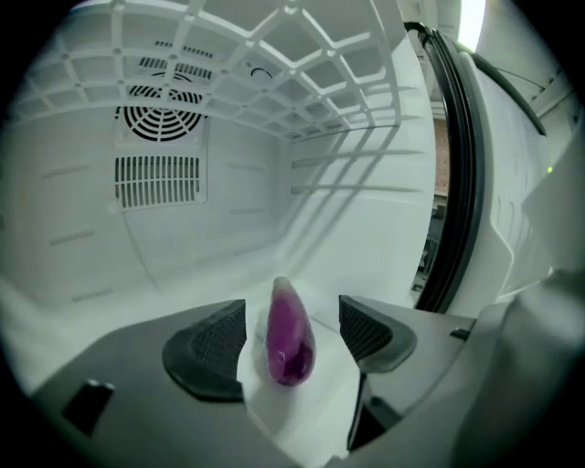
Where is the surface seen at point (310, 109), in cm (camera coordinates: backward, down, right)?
(-16.2, -18.0, 2.2)

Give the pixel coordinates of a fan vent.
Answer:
(163,114)

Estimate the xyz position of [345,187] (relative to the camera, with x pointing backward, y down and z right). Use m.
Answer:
(-0.164, -0.056, 0.064)

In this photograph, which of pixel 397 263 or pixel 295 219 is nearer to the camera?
pixel 397 263

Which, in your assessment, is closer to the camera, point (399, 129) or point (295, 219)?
point (399, 129)

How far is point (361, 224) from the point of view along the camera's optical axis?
6.32 inches

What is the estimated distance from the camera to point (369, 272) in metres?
0.16

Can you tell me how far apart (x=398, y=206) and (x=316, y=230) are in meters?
0.11

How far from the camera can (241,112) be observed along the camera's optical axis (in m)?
0.11

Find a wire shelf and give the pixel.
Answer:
[302, 55]

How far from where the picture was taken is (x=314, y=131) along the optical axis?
16.7cm

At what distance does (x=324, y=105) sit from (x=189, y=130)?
139 mm

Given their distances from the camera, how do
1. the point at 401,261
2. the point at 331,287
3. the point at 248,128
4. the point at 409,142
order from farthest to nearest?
the point at 331,287
the point at 248,128
the point at 401,261
the point at 409,142

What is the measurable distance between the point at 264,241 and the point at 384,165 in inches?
7.81

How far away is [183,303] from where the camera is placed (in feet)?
0.44

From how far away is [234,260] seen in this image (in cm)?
18.7

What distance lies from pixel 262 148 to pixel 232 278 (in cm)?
19.7

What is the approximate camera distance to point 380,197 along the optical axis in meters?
0.14

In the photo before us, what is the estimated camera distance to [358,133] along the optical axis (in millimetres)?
137

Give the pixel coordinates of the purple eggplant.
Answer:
(289, 334)
